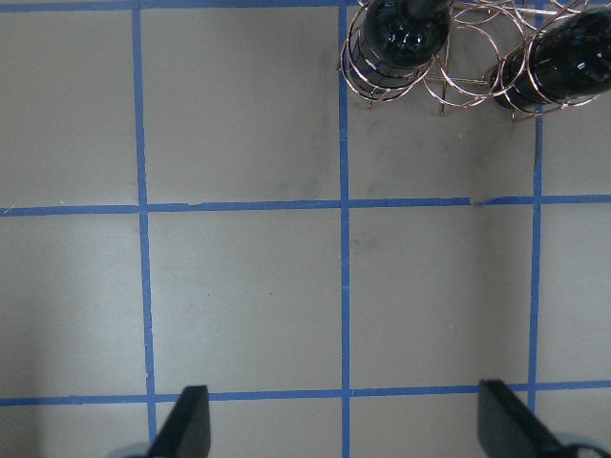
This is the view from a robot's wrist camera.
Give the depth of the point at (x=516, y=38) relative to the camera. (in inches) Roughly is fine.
It's 21 in away.
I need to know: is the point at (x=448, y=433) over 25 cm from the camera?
yes
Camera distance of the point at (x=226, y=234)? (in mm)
Looks like 538 mm.
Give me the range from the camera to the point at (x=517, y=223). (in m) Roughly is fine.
Estimated at 0.55 m.
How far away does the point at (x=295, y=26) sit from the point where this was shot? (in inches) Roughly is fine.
Depth: 20 in.
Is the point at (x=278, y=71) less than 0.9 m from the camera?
yes
